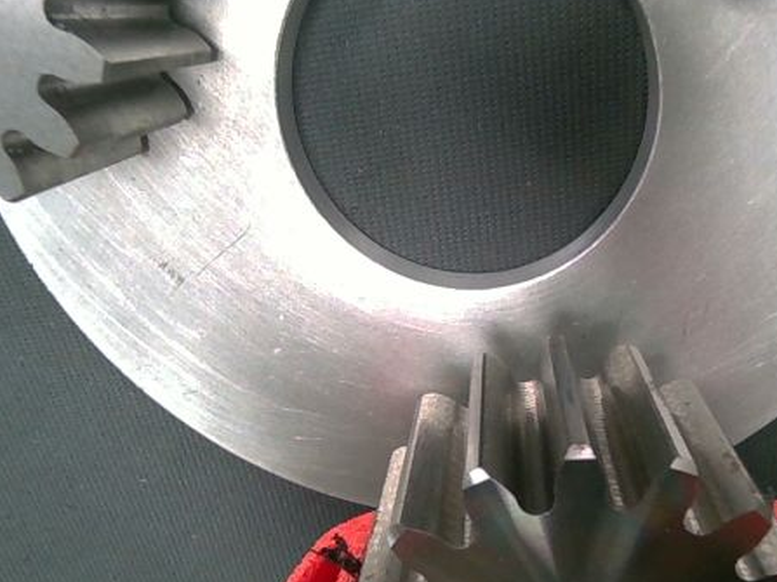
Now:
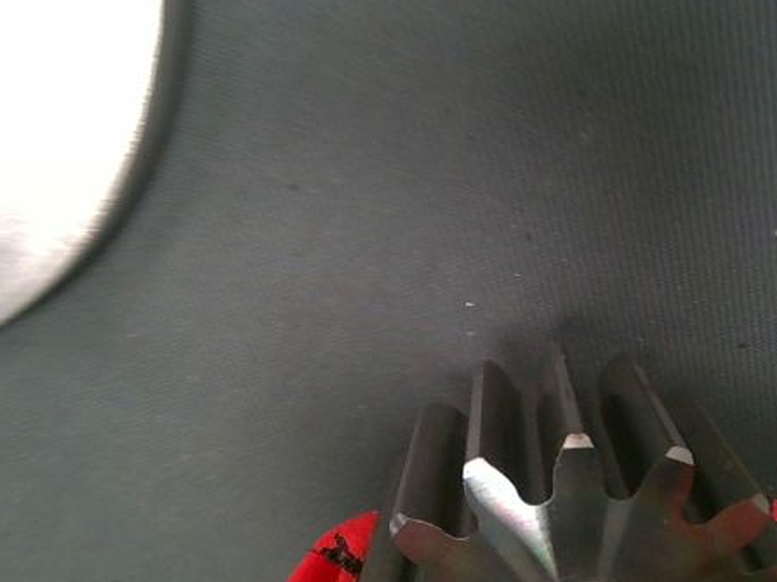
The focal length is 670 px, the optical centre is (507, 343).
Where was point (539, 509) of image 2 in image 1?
moved
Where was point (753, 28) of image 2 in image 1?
out of view
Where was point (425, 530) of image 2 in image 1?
on the gripper
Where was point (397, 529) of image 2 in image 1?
on the gripper
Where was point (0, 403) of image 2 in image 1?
hidden
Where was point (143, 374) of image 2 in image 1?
hidden
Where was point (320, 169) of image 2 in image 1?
out of view
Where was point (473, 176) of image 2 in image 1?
out of view
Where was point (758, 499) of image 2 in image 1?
on the gripper
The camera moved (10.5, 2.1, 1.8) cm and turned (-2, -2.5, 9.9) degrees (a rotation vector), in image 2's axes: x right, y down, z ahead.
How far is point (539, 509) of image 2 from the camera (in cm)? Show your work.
Match in image 1: it moved, so can't triangulate
Depth by eye ~ 6.8 cm
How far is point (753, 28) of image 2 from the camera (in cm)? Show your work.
Match in image 1: out of view, so can't triangulate
Depth by eye ~ 9.2 cm
